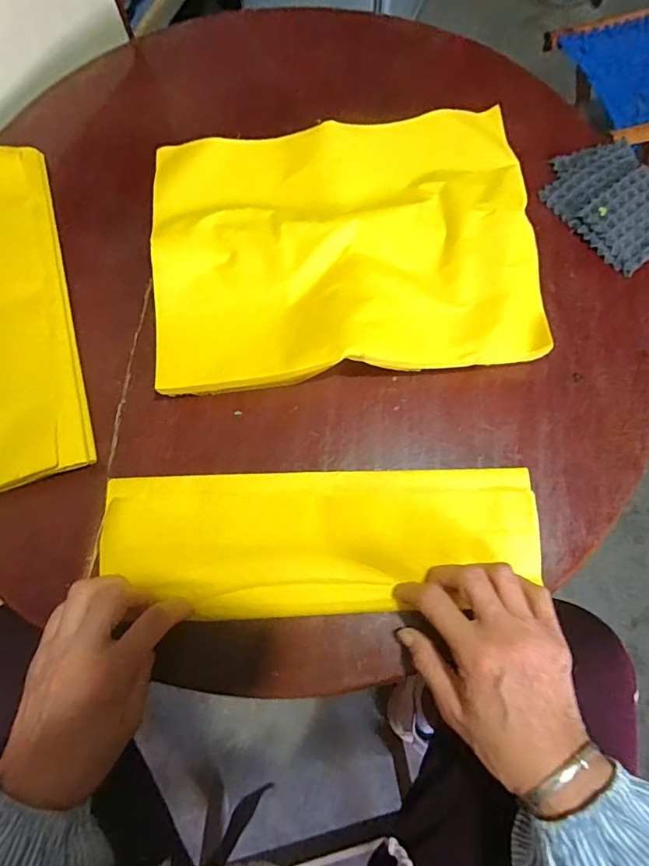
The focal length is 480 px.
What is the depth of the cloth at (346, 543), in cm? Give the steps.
Opposite edges: (98, 549), (539, 541)
True span ≈ 35.9 cm
Span in pixels = √((539 − 98)² + (549 − 541)²) = 441 px
Distance from the camera = focal length × true span / span in pixels = 480 × 35.9 / 441 = 39.1 cm
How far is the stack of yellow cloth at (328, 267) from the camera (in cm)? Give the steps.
Opposite edges: (151, 277), (536, 237)
True span ≈ 36.9 cm
Span in pixels = √((536 − 151)² + (277 − 237)²) = 387 px
Distance from the camera = focal length × true span / span in pixels = 480 × 36.9 / 387 = 45.8 cm
